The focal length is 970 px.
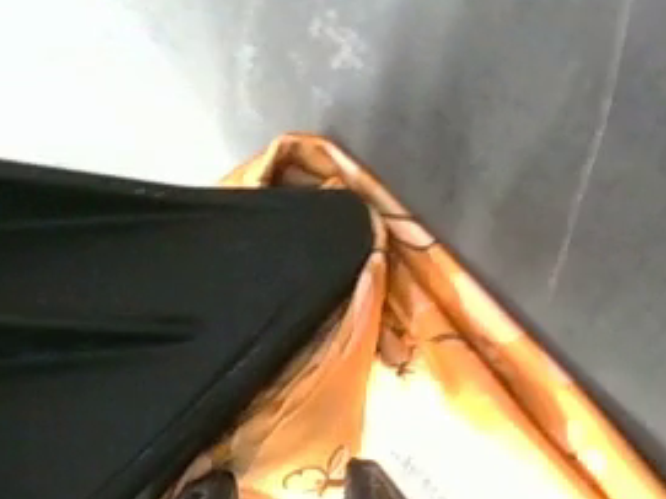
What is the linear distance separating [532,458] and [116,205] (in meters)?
0.075

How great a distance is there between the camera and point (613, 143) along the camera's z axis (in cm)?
11.1

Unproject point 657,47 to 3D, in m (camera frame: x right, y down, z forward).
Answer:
(0.033, -0.020, 0.100)

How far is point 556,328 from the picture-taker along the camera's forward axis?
136 millimetres

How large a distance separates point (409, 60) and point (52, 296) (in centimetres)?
5.9

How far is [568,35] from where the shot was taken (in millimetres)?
108

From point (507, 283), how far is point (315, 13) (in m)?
0.048

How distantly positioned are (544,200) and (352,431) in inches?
2.10

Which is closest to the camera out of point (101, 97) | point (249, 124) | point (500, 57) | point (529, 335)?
point (500, 57)

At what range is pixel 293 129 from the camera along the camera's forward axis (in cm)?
16.7

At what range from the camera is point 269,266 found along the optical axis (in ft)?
0.476

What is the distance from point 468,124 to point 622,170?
2.5 cm

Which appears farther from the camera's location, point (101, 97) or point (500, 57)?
point (101, 97)

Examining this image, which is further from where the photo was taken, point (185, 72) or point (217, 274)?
point (185, 72)

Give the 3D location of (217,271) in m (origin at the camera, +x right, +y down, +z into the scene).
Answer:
(-0.017, 0.003, 0.143)

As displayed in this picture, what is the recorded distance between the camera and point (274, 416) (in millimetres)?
144

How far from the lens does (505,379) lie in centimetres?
15.1

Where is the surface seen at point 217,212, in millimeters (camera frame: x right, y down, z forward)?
(-18, -5, 148)

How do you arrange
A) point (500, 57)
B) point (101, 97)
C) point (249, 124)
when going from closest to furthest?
1. point (500, 57)
2. point (249, 124)
3. point (101, 97)

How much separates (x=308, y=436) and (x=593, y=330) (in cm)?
4.7

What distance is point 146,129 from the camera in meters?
0.221

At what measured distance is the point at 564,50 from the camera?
11.0cm

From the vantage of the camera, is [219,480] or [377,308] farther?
[377,308]
